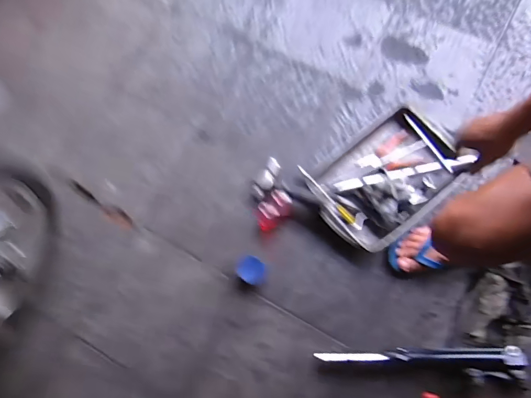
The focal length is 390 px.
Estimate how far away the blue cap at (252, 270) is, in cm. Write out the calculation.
Endpoints: (251, 255), (251, 285)
Physical size ≈ 7.1 cm
Apparent size = 285 - 255 = 30 px
Depth = focal length × physical size / apparent size = 390 × 7.1 / 30 = 92.3 cm
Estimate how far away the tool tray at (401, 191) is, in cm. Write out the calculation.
Endpoints: (335, 233), (474, 151)
Physical size ≈ 39.1 cm
Apparent size = √((474 - 335)² + (233 - 151)²) = 161 px
Depth = focal length × physical size / apparent size = 390 × 39.1 / 161 = 94.7 cm
